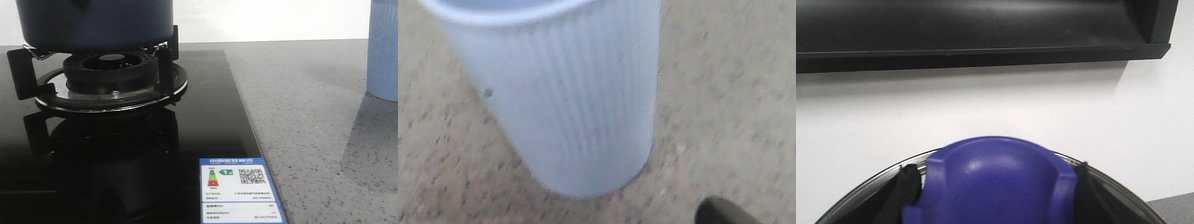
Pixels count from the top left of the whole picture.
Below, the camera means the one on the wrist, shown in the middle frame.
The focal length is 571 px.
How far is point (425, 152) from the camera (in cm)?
28.0
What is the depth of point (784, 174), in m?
0.223
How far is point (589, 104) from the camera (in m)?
0.189
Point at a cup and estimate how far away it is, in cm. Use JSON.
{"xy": [549, 27], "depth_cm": 16.0}
